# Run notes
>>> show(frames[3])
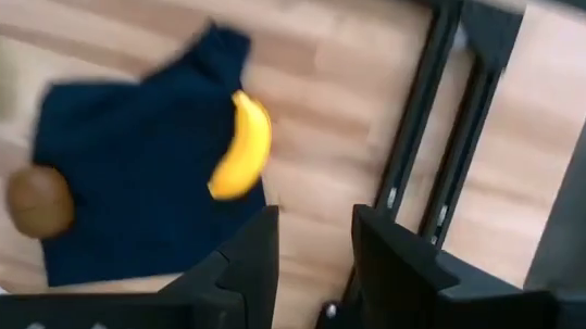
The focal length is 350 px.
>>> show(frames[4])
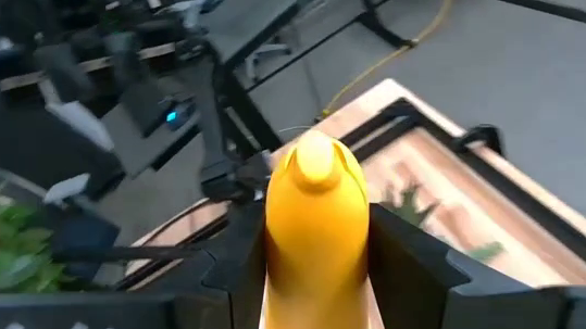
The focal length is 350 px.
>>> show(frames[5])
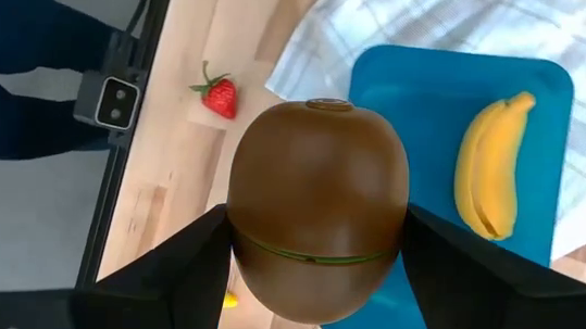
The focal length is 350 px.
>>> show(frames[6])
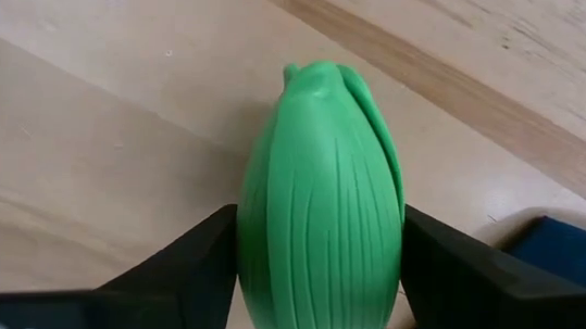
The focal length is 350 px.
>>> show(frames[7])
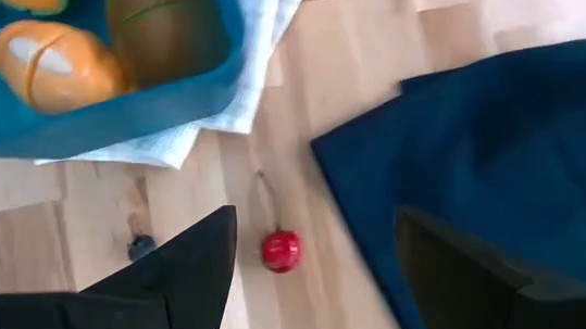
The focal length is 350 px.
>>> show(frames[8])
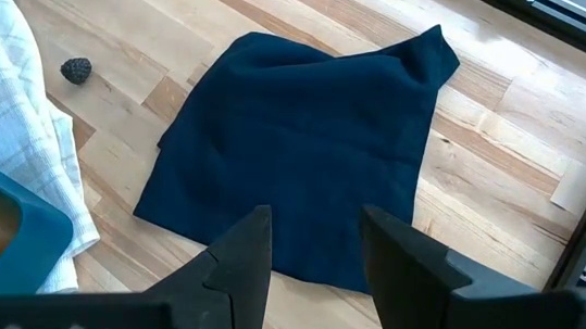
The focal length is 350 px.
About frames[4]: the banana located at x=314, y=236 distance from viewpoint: 85 mm
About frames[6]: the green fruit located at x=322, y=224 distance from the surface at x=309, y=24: 55 mm
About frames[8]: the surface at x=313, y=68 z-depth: 298 mm
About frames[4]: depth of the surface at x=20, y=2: 360 mm
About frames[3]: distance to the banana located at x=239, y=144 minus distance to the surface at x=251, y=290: 252 mm
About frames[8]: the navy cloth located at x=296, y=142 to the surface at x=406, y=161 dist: 96 mm
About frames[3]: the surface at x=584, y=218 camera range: 1026 mm
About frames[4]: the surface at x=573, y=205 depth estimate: 1289 mm
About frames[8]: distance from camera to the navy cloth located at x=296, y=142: 307 mm
